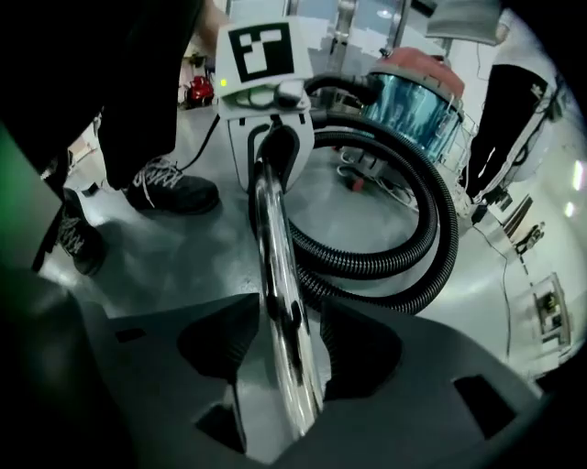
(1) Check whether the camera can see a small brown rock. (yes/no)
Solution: no
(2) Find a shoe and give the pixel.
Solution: column 174, row 194
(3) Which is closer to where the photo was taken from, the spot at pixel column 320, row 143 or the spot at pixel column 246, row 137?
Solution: the spot at pixel column 246, row 137
